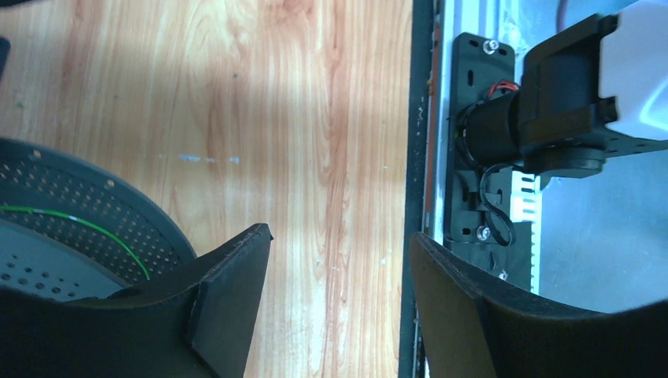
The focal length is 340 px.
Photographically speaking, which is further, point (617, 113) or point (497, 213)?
point (497, 213)

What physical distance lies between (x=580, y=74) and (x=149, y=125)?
276 millimetres

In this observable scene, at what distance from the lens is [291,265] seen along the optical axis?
26.7cm

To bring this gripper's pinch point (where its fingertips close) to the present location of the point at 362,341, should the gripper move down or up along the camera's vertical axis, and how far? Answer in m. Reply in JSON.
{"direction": "down", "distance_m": 0.106}

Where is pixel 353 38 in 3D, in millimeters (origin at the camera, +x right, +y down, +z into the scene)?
(12, -133, 295)

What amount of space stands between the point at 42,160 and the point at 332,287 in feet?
0.662

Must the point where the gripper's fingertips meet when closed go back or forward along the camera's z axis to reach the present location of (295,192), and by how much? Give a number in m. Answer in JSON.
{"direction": "forward", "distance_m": 0.122}

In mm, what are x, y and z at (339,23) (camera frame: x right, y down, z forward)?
(0, -146, 291)

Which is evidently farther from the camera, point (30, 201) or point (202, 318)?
point (30, 201)

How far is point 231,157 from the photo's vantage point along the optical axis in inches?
10.10

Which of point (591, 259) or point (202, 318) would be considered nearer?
point (202, 318)

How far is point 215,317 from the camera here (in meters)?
0.087

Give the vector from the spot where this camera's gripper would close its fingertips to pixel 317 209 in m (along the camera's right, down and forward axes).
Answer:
(-0.018, -0.005, 0.127)

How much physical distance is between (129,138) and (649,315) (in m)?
0.272

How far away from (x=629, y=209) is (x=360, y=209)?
349 millimetres

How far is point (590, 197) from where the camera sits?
0.381m

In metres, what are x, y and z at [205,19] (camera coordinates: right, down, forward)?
(-0.101, -0.131, 0.255)

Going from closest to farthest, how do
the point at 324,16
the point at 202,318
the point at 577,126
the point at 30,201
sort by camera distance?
1. the point at 202,318
2. the point at 30,201
3. the point at 577,126
4. the point at 324,16

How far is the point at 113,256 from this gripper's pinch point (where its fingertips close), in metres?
0.118

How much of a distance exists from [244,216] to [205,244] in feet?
0.110

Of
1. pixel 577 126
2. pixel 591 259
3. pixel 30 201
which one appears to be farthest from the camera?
pixel 591 259

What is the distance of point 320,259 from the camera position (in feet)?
0.903

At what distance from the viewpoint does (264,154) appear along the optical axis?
265 millimetres

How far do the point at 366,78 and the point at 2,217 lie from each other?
0.254 m

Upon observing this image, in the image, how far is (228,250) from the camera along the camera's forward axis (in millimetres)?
110

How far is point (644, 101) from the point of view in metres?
0.160

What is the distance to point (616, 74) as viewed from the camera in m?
0.172
